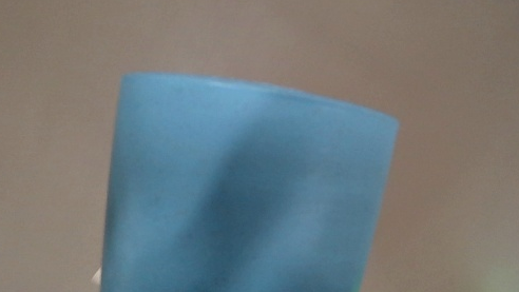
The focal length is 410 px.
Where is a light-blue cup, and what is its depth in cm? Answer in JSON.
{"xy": [245, 197], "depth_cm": 9.0}
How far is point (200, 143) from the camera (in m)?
0.088
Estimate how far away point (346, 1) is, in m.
0.411
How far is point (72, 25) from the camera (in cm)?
47.1
